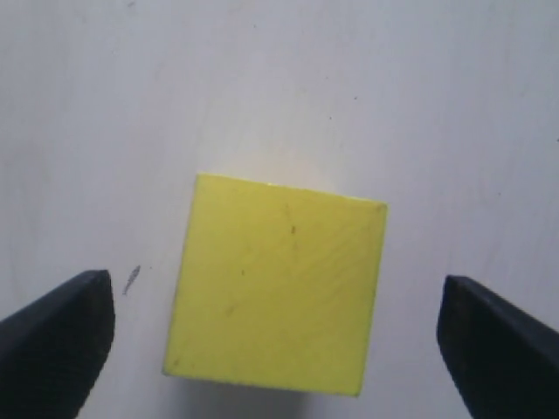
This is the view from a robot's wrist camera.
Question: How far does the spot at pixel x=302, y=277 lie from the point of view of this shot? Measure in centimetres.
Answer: Roughly 12.6 cm.

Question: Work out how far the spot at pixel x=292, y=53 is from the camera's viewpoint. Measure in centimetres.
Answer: Roughly 19.0 cm.

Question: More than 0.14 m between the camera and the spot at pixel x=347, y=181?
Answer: Yep.

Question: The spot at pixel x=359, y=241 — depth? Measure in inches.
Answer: Roughly 5.0 in.

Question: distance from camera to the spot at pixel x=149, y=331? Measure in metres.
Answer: Roughly 0.183 m.

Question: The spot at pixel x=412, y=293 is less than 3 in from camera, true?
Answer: Nope.

